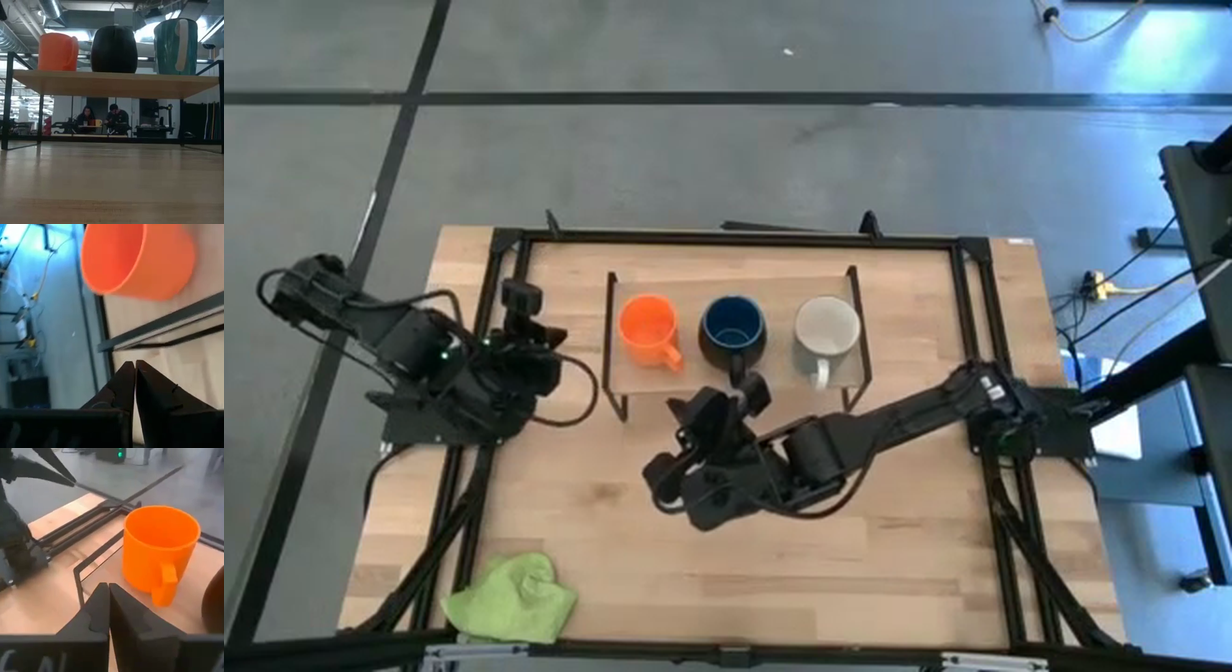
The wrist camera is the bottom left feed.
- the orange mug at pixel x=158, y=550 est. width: 3 inches
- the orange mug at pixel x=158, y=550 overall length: 4 inches
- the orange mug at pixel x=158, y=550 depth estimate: 8 inches
